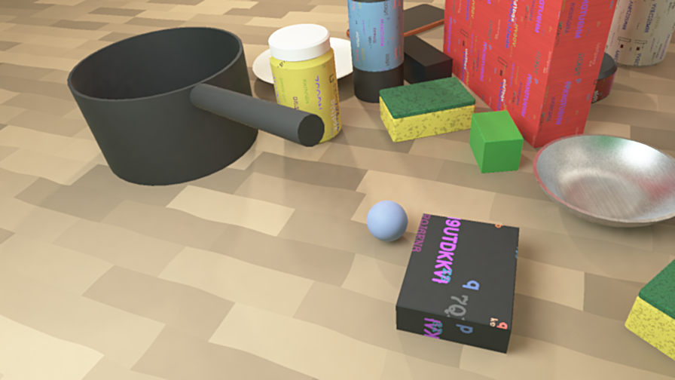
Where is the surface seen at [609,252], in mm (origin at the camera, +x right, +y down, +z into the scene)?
(202, 47, 366)

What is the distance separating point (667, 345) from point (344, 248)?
0.221 meters

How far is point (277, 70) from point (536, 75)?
23.6 centimetres

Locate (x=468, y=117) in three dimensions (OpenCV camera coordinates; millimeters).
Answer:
(133, -73, 501)

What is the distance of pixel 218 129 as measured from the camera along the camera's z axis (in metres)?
0.471

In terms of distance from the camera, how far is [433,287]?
322 millimetres

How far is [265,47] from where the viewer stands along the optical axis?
73.0 centimetres

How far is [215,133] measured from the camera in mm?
471

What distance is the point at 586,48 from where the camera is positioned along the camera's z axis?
0.420 meters

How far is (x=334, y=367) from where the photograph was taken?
31.3cm

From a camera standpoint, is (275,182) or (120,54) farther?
(120,54)

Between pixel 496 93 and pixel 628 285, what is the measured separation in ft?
0.812

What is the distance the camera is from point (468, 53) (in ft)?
1.832

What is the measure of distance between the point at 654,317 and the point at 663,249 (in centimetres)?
9.4

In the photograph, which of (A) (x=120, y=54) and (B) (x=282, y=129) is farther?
(A) (x=120, y=54)

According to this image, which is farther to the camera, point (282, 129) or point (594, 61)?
point (594, 61)

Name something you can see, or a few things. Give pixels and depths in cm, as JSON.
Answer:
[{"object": "bowl", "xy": [608, 179], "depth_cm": 42.4}, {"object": "box", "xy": [460, 283], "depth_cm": 32.3}, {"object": "jar", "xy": [306, 73], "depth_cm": 45.8}, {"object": "block", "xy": [424, 62], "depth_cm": 56.1}]

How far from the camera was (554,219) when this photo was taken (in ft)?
1.305
